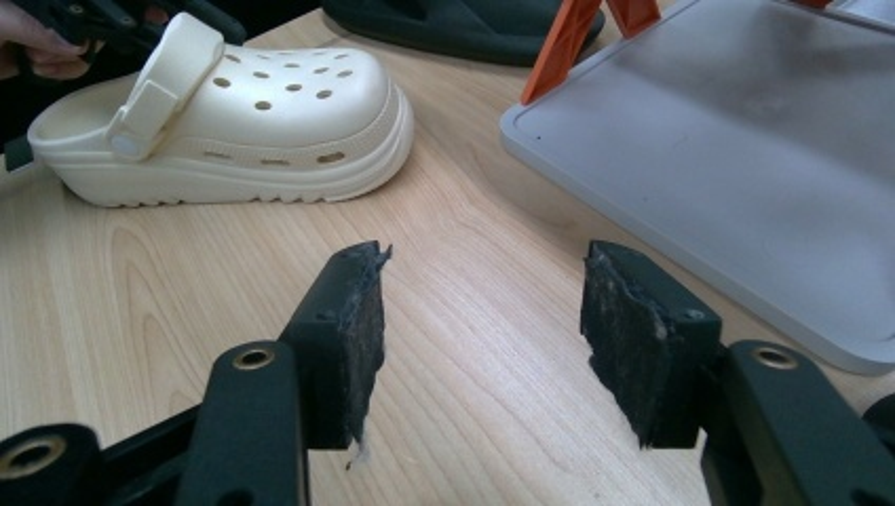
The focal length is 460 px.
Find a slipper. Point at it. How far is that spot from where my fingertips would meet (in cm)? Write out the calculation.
Where the fingertips would meet: pixel (482, 279), depth ~ 11.2 cm
Slipper: pixel (243, 123), depth ~ 26.4 cm
Ahead = object depth - fingertip depth = 26.4 - 11.2 = 15.2 cm
Right of the fingertips ~ -12.6 cm
Down from the fingertips ~ -8.1 cm
Distance = sqrt(ahead**2 + right**2 + down**2) = sqrt(15.2**2 + (-12.6)**2 + (-8.1)**2) = 21.3 cm
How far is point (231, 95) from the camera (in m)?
0.260
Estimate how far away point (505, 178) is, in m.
0.292
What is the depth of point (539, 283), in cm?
24.3
